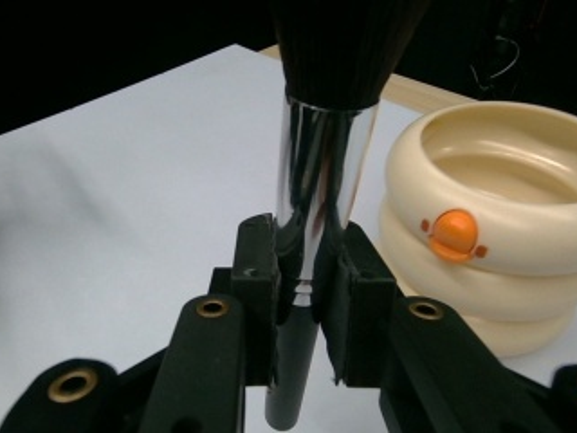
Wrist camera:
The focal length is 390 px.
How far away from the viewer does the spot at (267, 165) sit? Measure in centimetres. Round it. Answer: around 34 centimetres
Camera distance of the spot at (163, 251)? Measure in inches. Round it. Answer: around 11 inches
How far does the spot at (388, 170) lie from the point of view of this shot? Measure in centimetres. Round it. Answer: around 19 centimetres
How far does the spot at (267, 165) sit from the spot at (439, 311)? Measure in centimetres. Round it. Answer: around 29 centimetres
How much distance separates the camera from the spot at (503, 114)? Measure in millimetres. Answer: around 207 millimetres
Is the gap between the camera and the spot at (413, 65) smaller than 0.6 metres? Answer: no
